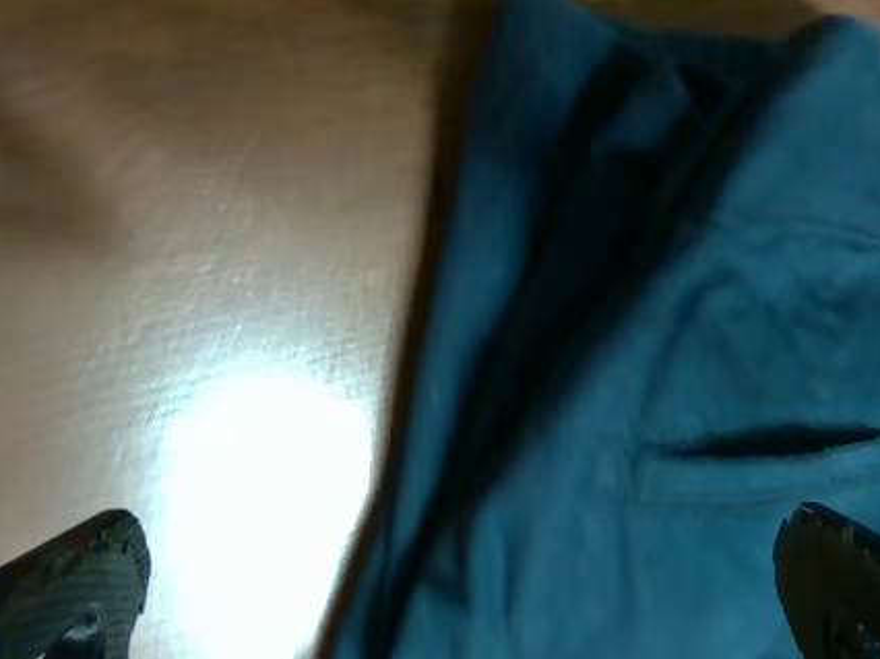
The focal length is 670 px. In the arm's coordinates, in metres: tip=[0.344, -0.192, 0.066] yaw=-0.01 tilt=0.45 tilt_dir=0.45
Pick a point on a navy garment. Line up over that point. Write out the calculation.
Navy garment: at (781, 244)
Where the gripper would land: (338, 370)
Gap right in the image ≈ 0.115 m
Gap up in the image ≈ 0.028 m
Image right, in the arm's axes = (cos(yaw), sin(yaw)) = (cos(-0.01), sin(-0.01)) = (1.000, -0.010)
Image up, in the arm's axes = (-sin(yaw), cos(yaw)) = (0.010, 1.000)
Move = gap right * image right + gap up * image up = 0.115 * (1.000, -0.010) + 0.028 * (0.010, 1.000) = (0.115, 0.027) m
New position = tip + move = (0.344, -0.192) + (0.115, 0.027) = (0.459, -0.165) m
Distance to move = sqrt(0.115^2 + 0.027^2) = 0.118 m
Lined up before moving (within 0.02 m)? 0.118 >= 0.02, so no
